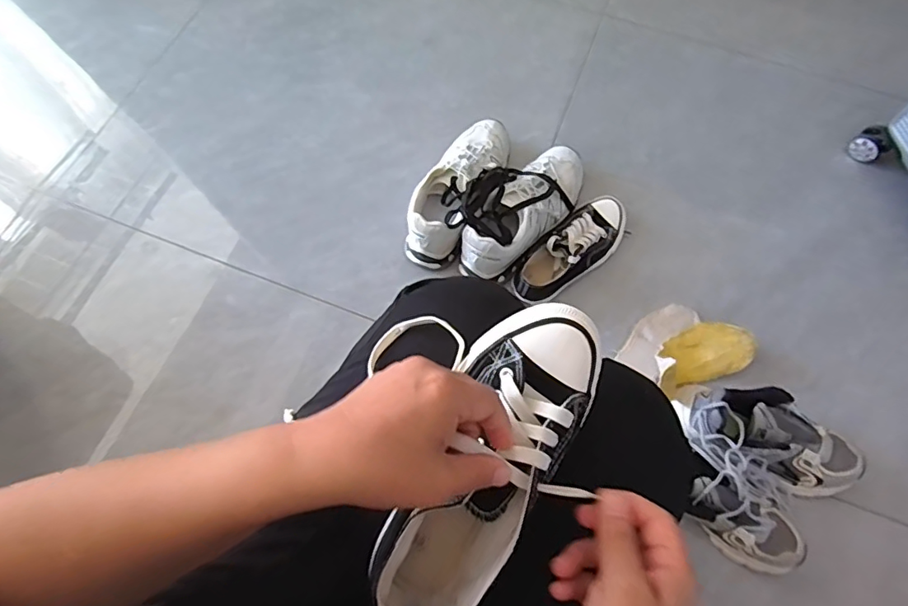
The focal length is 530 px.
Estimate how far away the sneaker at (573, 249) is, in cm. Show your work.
Edges: (519, 297), (622, 204)
Actual size parallel to the image plane ≈ 22.5 cm
Size in pixels = √((622 − 519)² + (297 − 204)²) = 139 px
Depth = focal length × actual size ÷ size in pixels = 530 × 22.5 ÷ 139 = 85.8 cm
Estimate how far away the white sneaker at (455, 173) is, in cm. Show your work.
Edges: (493, 119), (412, 261)
Actual size parallel to the image plane ≈ 26.7 cm
Size in pixels = √((493 − 412)² + (261 − 119)²) = 163 px
Depth = focal length × actual size ÷ size in pixels = 530 × 26.7 ÷ 163 = 86.8 cm
